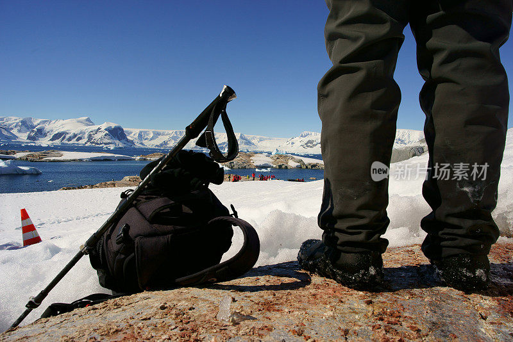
(1) Looking at this photo, would you say the trekking pole is nearer to the camera than the black hiking boot seen at (342, 265)?
Solution: nope
(2) depth from camera for point (368, 209)
Reply in plain English.
Solution: I'd estimate 0.717m.
(3) Tell me the distance from the viewpoint to the black backpack seen at (170, 236). Reply in plain English.
Solution: 0.780m.
(4) Distance, the black backpack seen at (170, 236) to the black hiking boot seen at (342, 265)? Reply in plain English.
Solution: Around 0.424m.
(5) how far away is point (365, 273) from the camera in this shot
Reply in plain English.
Solution: Around 0.709m.
(6) For this image, determine the depth of point (441, 235). Reply in plain English.
Solution: Roughly 0.748m.
